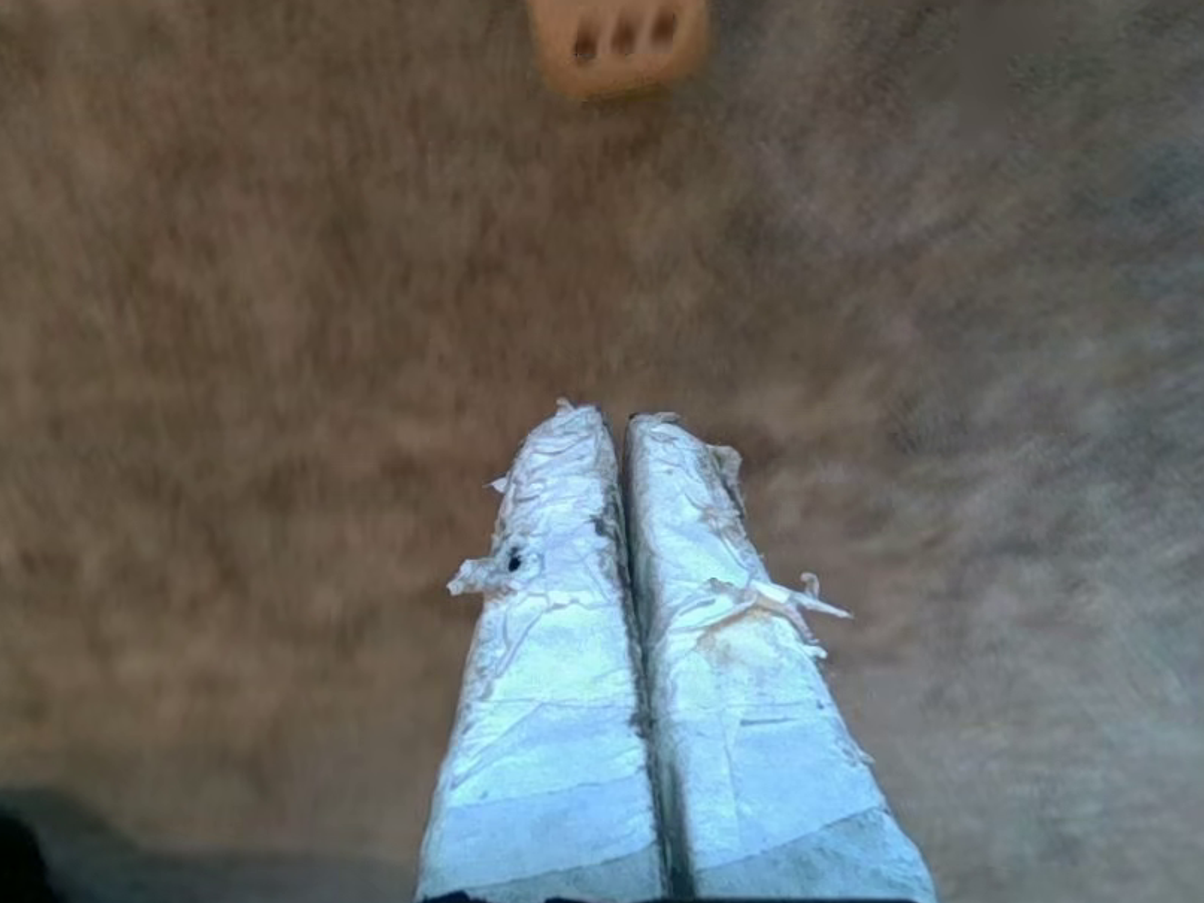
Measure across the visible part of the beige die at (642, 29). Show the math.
Real size ≈ 5.1 cm
Edges: (531, 29), (707, 29)
Size in pixels = 707 − 531 = 176 px
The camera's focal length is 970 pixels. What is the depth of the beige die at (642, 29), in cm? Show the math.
Distance = focal length × real size ÷ size in pixels = 970 × 5.1 ÷ 176 = 28.1 cm
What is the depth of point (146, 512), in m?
0.407
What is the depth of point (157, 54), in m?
0.332
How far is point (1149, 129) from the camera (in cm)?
32.8
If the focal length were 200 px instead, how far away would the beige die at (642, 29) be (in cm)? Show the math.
Distance = focal length × real size ÷ size in pixels = 200 × 5.1 ÷ 176 = 5.8 cm
